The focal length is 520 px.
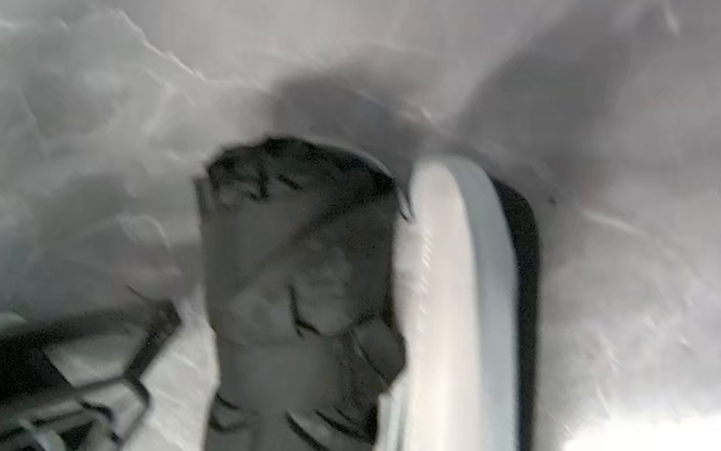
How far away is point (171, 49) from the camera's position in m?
0.272

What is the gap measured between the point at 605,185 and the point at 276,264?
11.8 cm

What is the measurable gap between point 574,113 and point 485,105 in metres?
0.033

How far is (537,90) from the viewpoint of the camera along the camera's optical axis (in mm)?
190

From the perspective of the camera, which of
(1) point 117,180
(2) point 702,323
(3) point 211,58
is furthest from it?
(1) point 117,180

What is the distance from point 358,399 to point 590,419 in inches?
3.44

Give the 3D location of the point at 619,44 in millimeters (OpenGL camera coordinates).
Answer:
(90, 58, -176)

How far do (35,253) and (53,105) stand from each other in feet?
0.295

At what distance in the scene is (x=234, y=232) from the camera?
0.178m

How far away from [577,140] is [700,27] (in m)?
0.050

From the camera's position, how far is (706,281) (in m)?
0.171

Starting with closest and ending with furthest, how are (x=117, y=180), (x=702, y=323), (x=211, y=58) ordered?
(x=702, y=323) < (x=211, y=58) < (x=117, y=180)

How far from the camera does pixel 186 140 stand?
10.75 inches

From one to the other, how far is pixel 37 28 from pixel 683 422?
381 mm

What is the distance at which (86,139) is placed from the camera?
30.9 centimetres

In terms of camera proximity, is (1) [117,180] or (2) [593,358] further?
(1) [117,180]

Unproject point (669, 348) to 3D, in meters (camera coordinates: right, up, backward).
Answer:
(0.108, -0.040, -0.178)

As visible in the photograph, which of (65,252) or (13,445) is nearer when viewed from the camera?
(13,445)

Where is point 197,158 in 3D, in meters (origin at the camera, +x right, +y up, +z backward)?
(-0.082, 0.033, -0.270)

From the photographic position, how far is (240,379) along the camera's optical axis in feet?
0.623

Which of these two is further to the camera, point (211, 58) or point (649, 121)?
point (211, 58)

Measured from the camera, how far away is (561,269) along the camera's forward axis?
0.630ft

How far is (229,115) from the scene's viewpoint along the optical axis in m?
0.258
